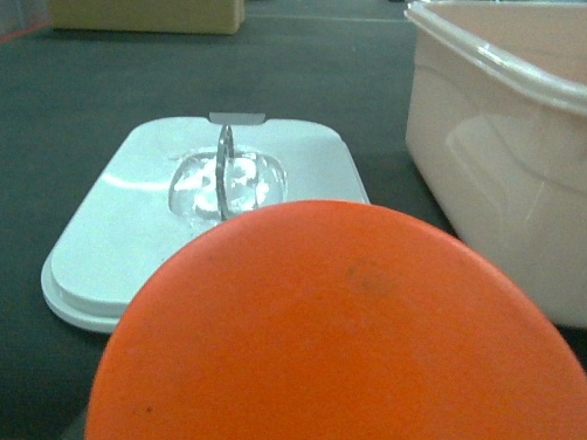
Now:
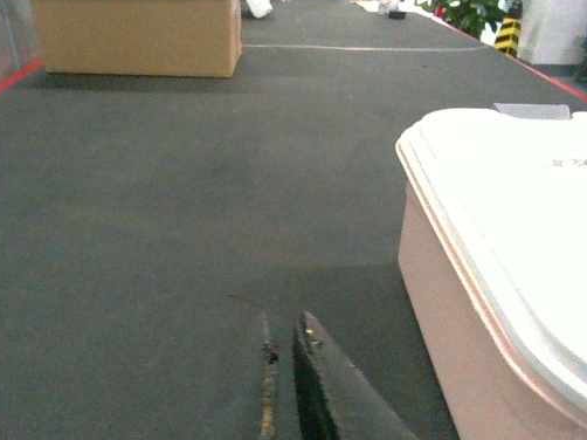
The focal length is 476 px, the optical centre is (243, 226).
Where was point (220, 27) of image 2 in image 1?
out of view
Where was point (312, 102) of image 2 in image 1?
[316, 51]
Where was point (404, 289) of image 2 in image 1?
[412, 167]
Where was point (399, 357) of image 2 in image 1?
[410, 210]
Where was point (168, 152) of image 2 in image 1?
[175, 81]
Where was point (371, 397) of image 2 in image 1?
on the gripper
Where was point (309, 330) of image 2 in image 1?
on the gripper
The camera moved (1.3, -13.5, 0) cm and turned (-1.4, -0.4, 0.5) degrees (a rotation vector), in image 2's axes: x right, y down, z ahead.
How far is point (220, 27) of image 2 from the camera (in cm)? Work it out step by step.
Same point in image 1: out of view, so can't triangulate
Estimated depth ≈ 105.3 cm
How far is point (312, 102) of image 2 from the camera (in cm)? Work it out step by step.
Same point in image 1: (316, 51)
Lens distortion: small
With the camera's turn undone = (316, 51) rotated by (1.4, 0.4, -0.5) degrees = (319, 37)
Shift in y = 37 - 102 = -65 px
Pixels from centre = 37 - 226 = -189 px
Depth = (focal length × move down - pixels from centre × move ahead) / shift = (476 × (-13.5) - (-189) × 0) / (-65) = (-6426 - 0) / (-65) = -6426 / (-65) = 98.9 cm
